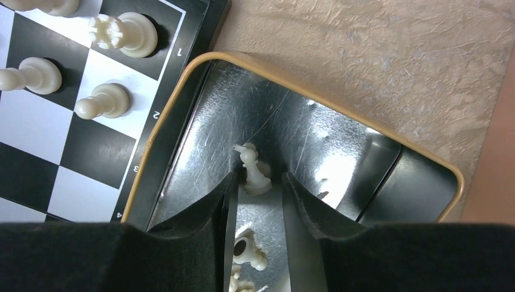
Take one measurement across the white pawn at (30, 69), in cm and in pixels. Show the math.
Actual span ≈ 1.4 cm
Opposite edges: (29, 89), (32, 57)
Apparent span = √((32 - 29)² + (89 - 57)²) = 32 px
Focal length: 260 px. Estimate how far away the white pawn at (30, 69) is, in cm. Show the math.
Depth = focal length · actual span / apparent span = 260 · 1.4 / 32 = 11.4 cm
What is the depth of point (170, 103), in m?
0.088
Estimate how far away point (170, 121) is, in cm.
12.5
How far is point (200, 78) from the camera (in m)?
0.128
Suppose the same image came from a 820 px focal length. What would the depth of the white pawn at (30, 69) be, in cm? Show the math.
Depth = focal length · actual span / apparent span = 820 · 1.4 / 32 = 35.9 cm
